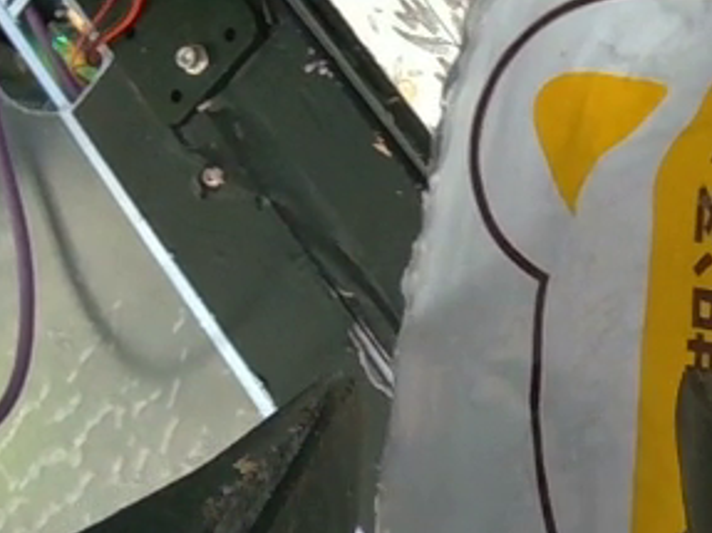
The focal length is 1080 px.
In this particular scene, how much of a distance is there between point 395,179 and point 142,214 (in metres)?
0.14

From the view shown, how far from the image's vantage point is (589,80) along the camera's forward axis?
0.475 feet

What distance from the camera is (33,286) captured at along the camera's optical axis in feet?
1.82

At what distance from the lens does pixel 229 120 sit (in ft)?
1.65

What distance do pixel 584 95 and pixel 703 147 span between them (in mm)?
23

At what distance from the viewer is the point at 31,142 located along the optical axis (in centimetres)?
57.0

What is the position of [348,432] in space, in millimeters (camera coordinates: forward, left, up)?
(141, 0, -21)

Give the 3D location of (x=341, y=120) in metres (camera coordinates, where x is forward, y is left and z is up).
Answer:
(0.475, 0.005, 0.064)

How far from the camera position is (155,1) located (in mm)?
515

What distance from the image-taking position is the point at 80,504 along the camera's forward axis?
1.847 feet

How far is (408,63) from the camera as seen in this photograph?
1.503 feet

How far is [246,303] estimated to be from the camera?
1.653 ft

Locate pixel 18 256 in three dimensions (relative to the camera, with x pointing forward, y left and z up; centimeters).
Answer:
(55.9, 16.3, 0.5)

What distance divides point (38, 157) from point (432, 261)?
1.496 feet

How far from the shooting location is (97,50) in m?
0.54
